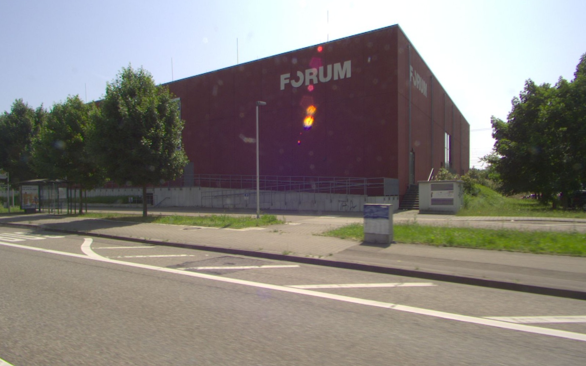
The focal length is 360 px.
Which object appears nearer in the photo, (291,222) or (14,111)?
(291,222)

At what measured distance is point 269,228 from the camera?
14.7 metres

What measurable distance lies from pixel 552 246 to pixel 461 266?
121 inches

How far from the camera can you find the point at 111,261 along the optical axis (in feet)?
28.4

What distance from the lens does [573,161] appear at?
2099 centimetres

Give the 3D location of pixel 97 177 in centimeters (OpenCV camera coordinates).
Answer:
(-1370, -36, 2483)

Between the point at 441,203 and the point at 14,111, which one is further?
the point at 14,111

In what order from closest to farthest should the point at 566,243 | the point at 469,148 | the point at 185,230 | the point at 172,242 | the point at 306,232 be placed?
the point at 566,243, the point at 172,242, the point at 306,232, the point at 185,230, the point at 469,148

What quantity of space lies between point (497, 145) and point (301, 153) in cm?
1432

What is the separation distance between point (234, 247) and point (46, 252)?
5354mm

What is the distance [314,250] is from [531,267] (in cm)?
484

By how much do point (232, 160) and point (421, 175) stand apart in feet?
53.4

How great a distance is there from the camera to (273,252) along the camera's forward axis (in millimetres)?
9584

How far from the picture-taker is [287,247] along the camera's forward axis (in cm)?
1025

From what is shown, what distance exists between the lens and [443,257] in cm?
851

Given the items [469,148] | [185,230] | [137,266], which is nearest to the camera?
[137,266]

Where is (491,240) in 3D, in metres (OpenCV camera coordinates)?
(5.19, 1.46, 9.51)

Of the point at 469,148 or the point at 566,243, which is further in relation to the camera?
the point at 469,148

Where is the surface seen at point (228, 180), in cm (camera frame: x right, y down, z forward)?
(-586, -23, 3256)

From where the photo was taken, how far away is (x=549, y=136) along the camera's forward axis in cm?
2249

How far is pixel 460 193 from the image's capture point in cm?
2075

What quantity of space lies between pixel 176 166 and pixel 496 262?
1718cm

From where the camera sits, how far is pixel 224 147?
32.9m
